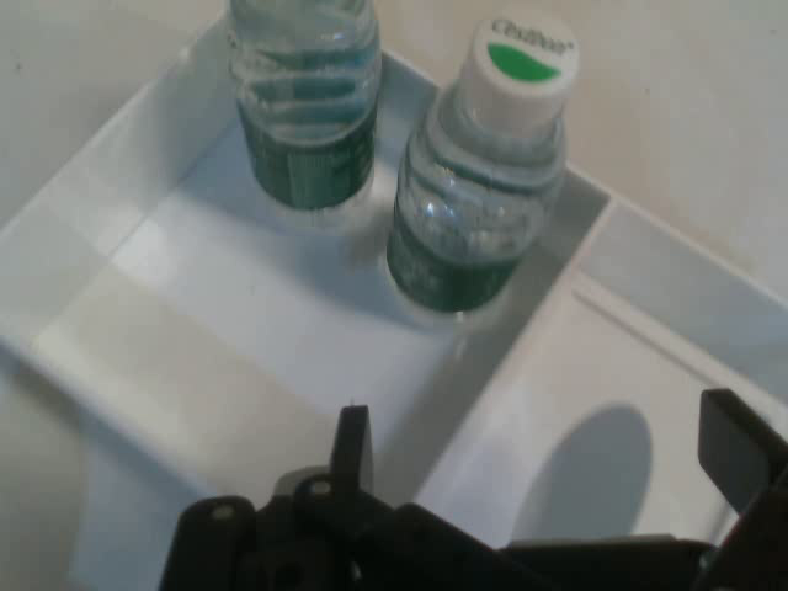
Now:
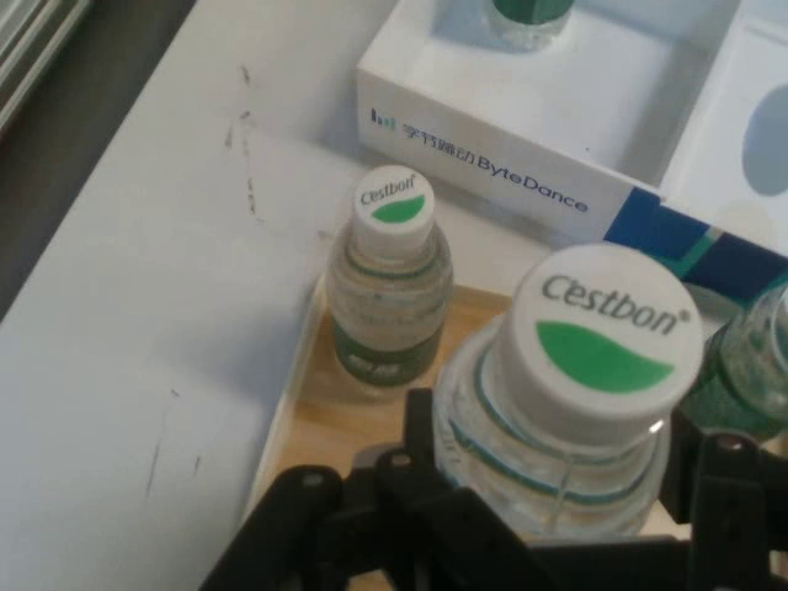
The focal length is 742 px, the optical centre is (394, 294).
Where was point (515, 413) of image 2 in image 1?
moved
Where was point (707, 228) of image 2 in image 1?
out of view
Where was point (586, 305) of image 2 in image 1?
moved
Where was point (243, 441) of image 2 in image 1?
out of view
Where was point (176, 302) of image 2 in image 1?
out of view
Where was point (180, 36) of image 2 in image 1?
out of view
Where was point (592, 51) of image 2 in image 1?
hidden
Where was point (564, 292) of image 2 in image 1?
moved
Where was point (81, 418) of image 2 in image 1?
out of view
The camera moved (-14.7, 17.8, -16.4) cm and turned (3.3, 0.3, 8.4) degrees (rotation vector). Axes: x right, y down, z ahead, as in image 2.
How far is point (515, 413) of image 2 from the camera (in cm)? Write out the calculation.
Same point in image 1: it moved, so can't triangulate
Estimated depth ≈ 13.6 cm
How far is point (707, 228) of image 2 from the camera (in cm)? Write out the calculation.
Same point in image 1: out of view, so can't triangulate
Estimated depth ≈ 42.3 cm
